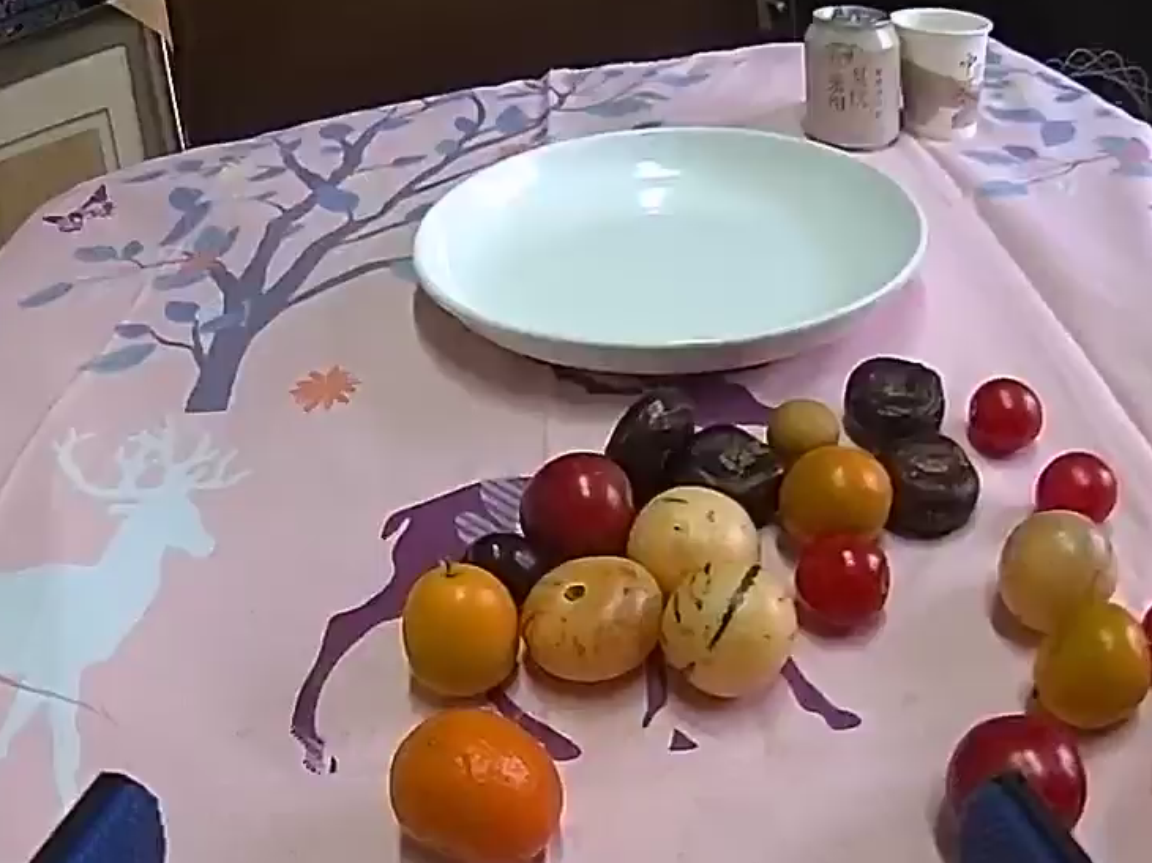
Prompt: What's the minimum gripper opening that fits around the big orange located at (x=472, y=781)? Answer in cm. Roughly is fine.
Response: About 5 centimetres

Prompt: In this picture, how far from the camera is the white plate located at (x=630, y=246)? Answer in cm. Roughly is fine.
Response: About 51 centimetres

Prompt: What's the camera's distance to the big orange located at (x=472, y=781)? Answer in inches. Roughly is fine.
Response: About 9 inches

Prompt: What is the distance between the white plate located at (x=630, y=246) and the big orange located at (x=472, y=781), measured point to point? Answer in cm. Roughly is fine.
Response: About 35 centimetres

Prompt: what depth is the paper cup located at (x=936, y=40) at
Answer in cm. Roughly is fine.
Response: About 55 centimetres

